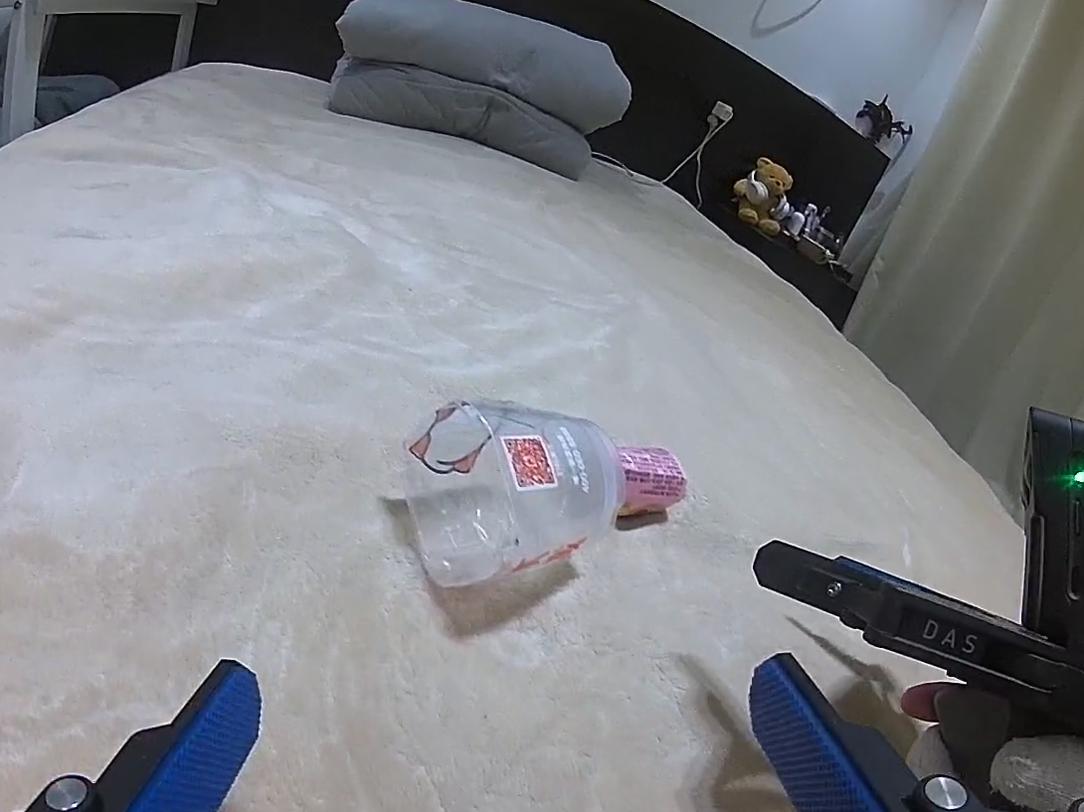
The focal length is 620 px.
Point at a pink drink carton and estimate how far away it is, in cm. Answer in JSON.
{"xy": [650, 478], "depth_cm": 31.5}
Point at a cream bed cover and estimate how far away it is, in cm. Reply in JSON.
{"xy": [108, 431], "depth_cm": 22.6}
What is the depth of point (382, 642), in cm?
21.1
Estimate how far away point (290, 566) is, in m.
0.218
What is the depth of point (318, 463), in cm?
26.5
